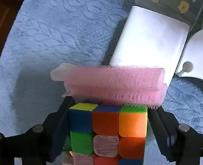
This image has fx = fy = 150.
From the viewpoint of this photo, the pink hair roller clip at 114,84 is 98 mm away.
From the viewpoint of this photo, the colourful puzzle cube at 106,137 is 95 mm away.
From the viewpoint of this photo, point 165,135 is 73 mm away.
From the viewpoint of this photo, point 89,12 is 149 mm away.
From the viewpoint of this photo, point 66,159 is 119 mm away.
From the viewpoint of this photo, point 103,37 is 147 mm away.
